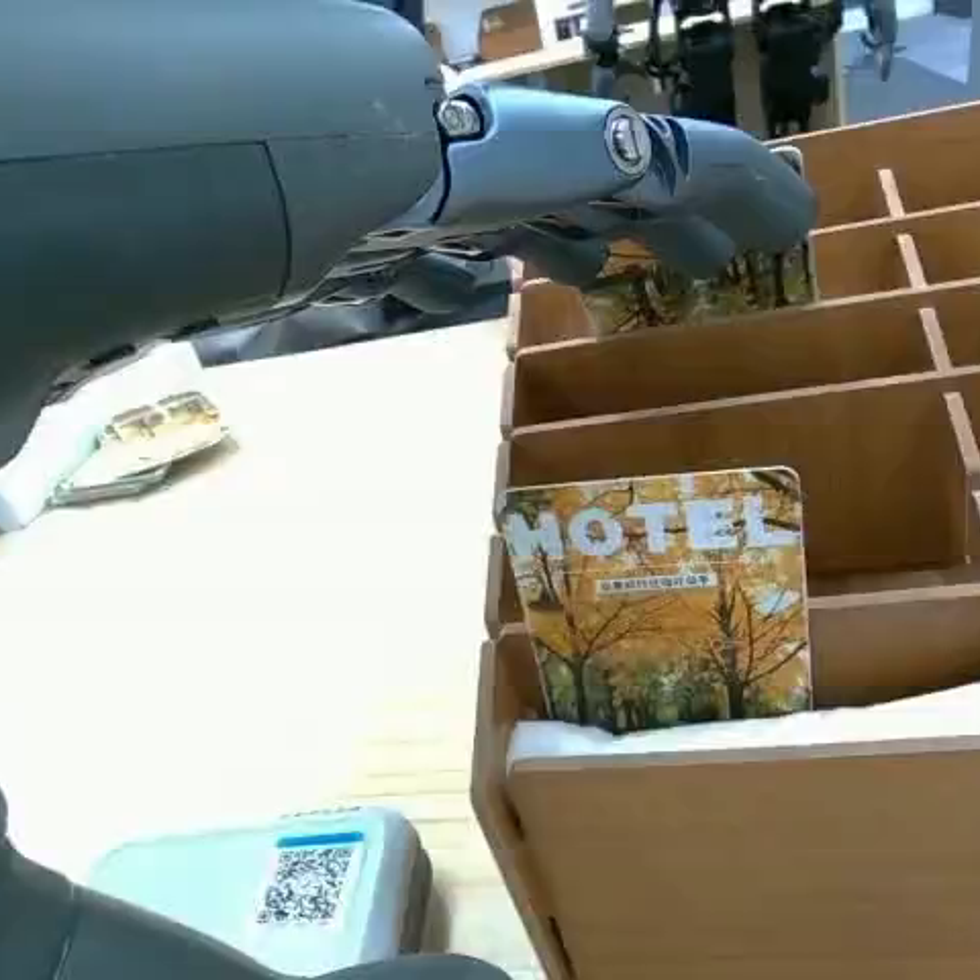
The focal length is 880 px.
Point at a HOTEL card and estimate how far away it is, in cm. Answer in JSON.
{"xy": [658, 599], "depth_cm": 16.6}
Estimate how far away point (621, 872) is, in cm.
17.2
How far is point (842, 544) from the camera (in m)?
0.213
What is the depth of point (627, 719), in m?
0.181
